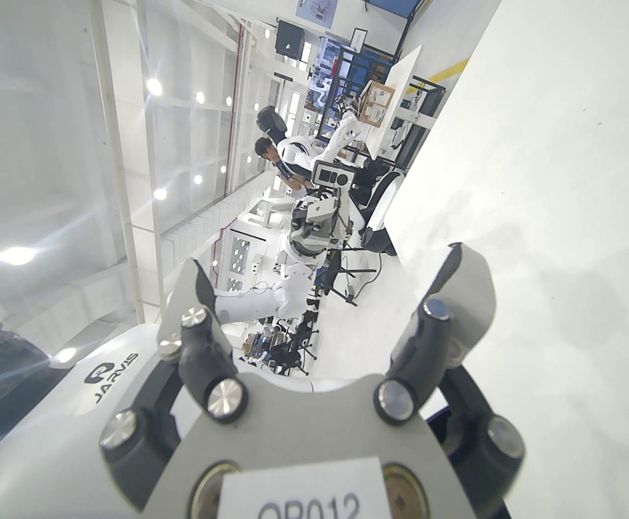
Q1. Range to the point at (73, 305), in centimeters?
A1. 321.3

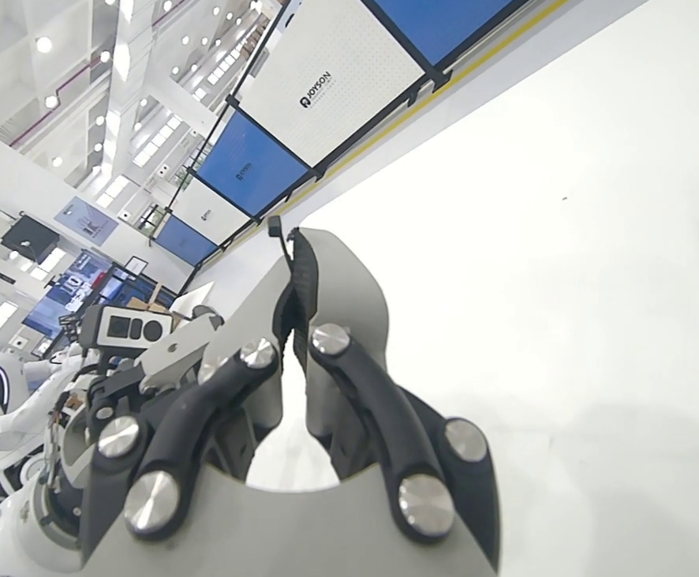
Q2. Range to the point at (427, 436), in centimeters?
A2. 7.3

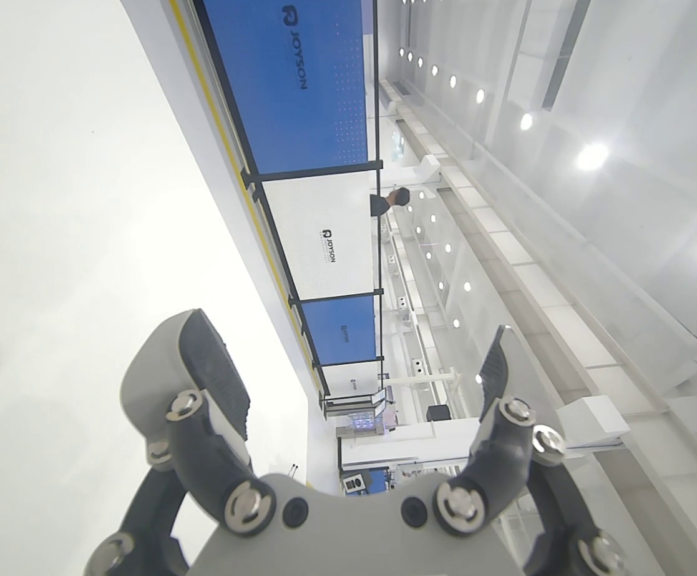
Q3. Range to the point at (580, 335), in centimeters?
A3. 297.8

